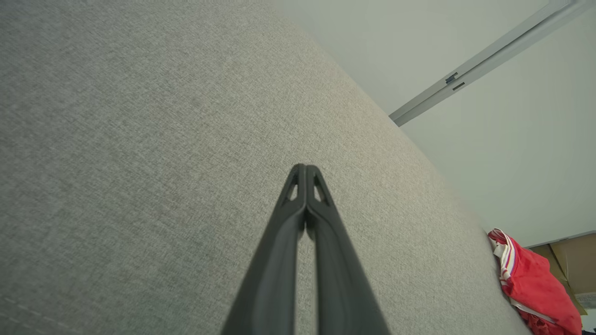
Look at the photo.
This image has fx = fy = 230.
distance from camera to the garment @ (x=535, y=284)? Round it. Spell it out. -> forty centimetres
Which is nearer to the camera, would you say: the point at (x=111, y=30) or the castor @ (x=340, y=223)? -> not visible
